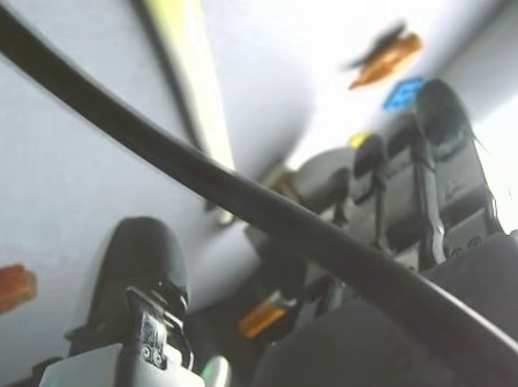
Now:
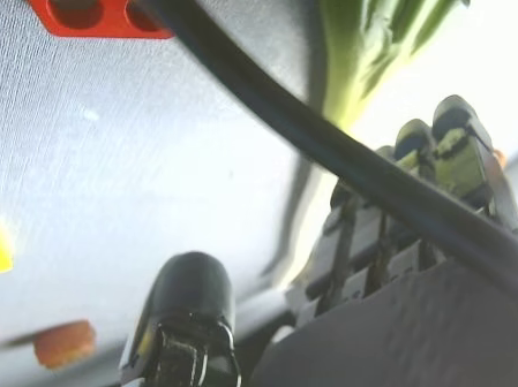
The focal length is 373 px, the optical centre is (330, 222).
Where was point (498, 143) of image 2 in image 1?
[417, 27]
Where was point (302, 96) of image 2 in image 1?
out of view
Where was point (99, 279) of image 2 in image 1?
[4, 214]
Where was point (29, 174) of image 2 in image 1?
out of view
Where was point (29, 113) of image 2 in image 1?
out of view
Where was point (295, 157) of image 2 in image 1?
[148, 46]
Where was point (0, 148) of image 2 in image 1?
out of view
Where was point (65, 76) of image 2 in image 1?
out of view
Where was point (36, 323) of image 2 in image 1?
out of view
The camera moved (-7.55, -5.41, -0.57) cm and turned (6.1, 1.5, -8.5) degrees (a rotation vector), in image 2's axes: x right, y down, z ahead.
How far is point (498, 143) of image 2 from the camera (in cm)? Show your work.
Same point in image 1: (417, 27)
Lens distortion: small
Without the rotation = (417, 27) rotated by (-6.1, -1.5, 8.5) degrees = (427, 89)
Disparity in x = 427 - 498 = -71 px
Pixels from centre = 427 - 330 = 97 px
Depth = (focal length × move right - pixels from centre × move ahead) / disparity = (373 × (-7.55) - 97 × (-0.57)) / (-71) = (-2816.15 - (-55.29)) / (-71) = -2760.86 / (-71) = 38.9 cm
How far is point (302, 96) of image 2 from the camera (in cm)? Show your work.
Same point in image 1: out of view, so can't triangulate
Estimated depth ≈ 18.0 cm
